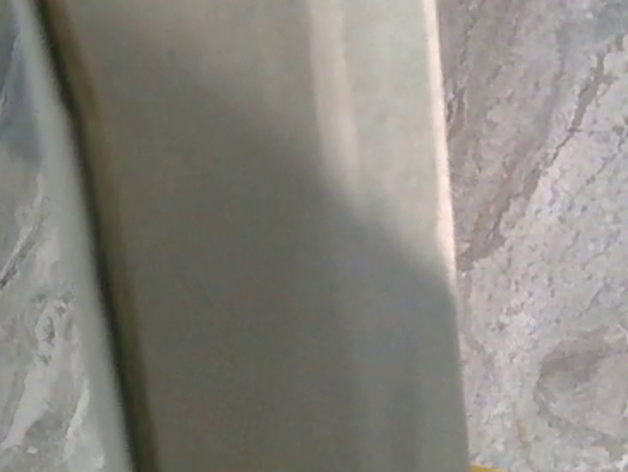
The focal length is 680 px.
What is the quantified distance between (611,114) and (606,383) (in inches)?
2.99

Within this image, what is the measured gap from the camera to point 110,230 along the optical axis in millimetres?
48

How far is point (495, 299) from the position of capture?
0.186 meters

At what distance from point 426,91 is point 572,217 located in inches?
5.75

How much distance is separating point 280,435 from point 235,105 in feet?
0.083

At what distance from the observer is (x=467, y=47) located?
0.175 m

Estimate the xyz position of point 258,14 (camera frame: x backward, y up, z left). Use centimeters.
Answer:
(-4.6, 1.5, 0.4)

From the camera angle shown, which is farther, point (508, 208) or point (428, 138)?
point (508, 208)

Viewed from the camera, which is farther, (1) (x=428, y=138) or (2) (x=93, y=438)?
(2) (x=93, y=438)

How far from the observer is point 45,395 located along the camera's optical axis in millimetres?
184

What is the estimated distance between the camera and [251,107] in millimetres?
48

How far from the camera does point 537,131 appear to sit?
0.589 feet

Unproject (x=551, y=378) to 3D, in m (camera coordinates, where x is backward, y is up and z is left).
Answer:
(-0.191, -0.041, -0.068)

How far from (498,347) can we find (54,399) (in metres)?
0.125

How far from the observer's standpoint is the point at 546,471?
196 mm

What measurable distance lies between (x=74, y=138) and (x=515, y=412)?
174mm

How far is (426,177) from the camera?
0.054 metres

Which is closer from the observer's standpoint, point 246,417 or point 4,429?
point 246,417

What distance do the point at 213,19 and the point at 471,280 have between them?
15.1 cm

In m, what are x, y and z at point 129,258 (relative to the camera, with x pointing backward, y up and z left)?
(-0.049, -0.002, 0.013)

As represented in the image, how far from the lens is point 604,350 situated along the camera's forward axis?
19.1 cm
